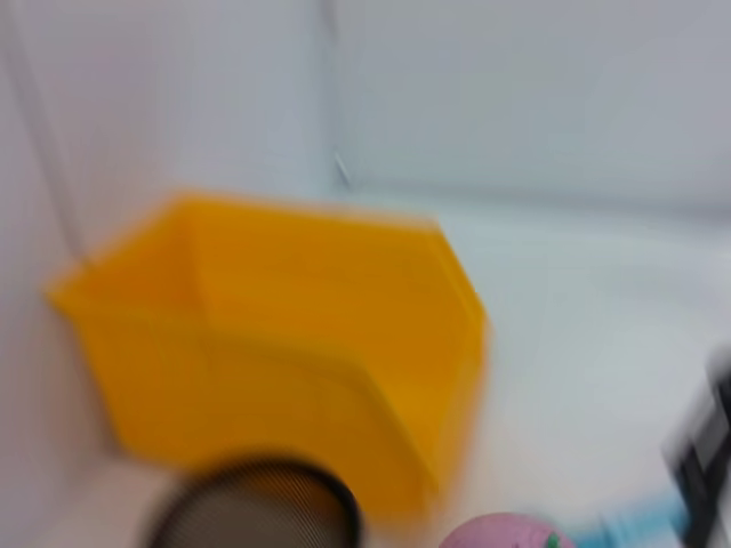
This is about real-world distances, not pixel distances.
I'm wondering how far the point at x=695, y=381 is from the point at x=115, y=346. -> About 13.7 inches
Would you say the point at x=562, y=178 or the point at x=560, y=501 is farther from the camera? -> The point at x=562, y=178
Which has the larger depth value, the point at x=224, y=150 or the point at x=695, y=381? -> The point at x=224, y=150
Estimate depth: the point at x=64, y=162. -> About 15.9 inches
